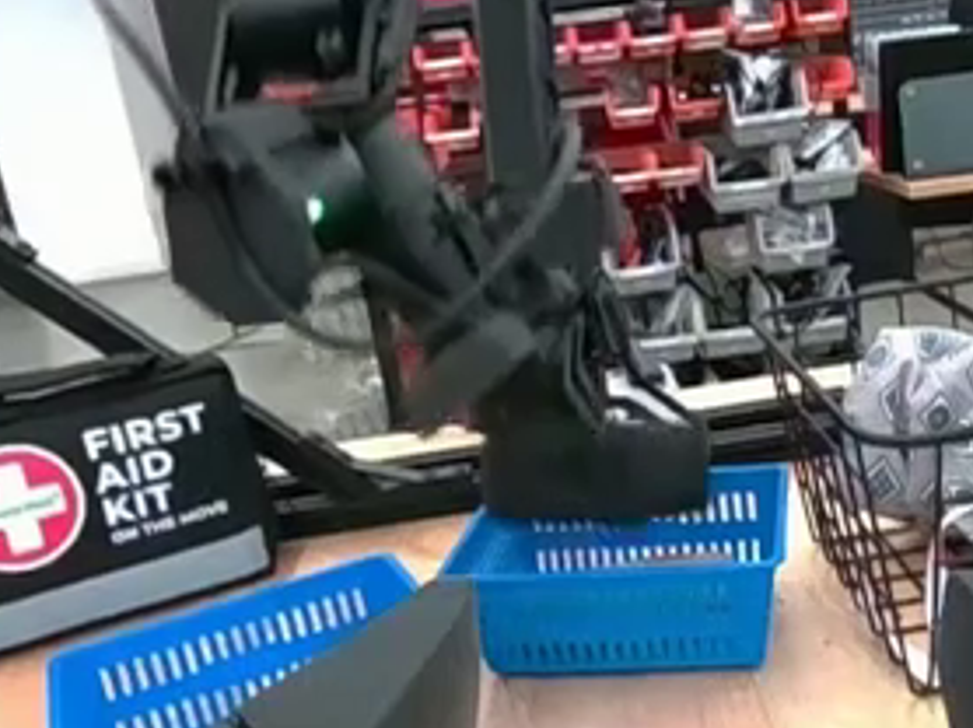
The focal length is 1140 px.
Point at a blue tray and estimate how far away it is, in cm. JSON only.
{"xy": [603, 600], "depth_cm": 47.9}
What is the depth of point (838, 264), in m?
2.219
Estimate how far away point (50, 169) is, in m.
4.586
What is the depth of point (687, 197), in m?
2.240
